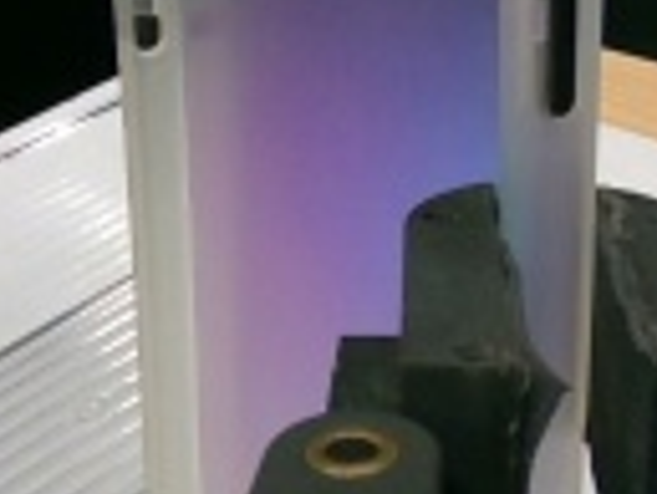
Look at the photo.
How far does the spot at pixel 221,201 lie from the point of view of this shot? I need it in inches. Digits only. 6.7
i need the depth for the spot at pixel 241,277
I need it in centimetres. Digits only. 17.3
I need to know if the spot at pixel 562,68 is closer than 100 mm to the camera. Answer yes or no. yes
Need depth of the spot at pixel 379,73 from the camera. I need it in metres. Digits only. 0.152
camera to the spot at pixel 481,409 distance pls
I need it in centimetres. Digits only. 7.7
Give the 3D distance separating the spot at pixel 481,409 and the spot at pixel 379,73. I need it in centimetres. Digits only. 8.3
